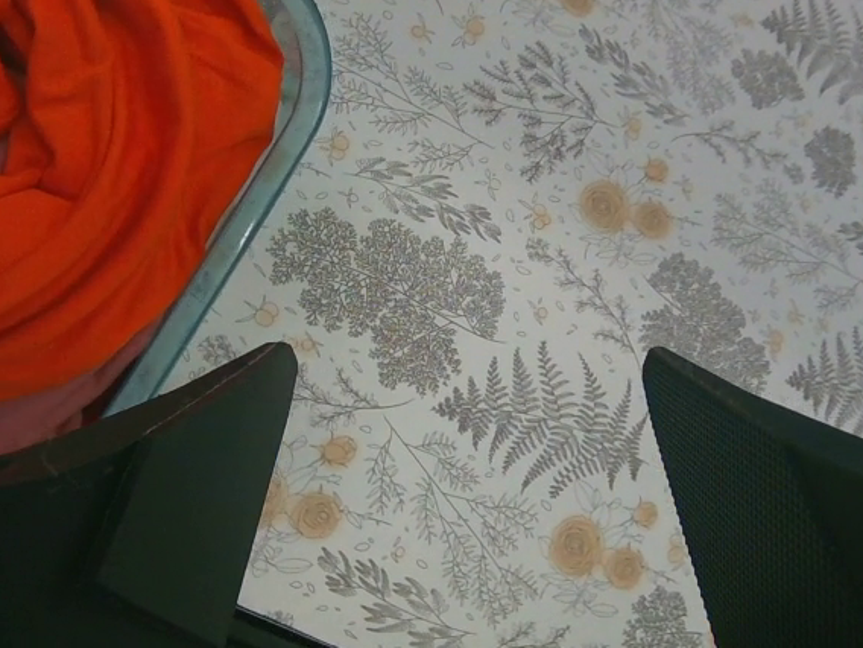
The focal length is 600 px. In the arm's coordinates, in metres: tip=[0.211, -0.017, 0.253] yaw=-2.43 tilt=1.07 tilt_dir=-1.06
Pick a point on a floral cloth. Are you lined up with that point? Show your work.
Floral cloth: at (611, 139)
Spot straight below the gripper: (338, 371)
Gap right in the picture ≈ 0.191 m
Gap up in the picture ≈ 0.172 m
Picture right, in the arm's axes = (cos(yaw), sin(yaw)) = (cos(-2.43), sin(-2.43)) = (-0.757, -0.653)
Picture up, in the arm's axes = (-sin(yaw), cos(yaw)) = (0.653, -0.757)
Move = gap right × picture right + gap up × picture up = 0.191 × (-0.757, -0.653) + 0.172 × (0.653, -0.757) = (-0.032, -0.255) m
New position = tip + move = (0.211, -0.017) + (-0.032, -0.255) = (0.179, -0.272) m
Length of the move = √((-0.032)² + (-0.255)²) = 0.257 m
Lined up (within 0.02 m)? 0.257 ≥ 0.02, so no
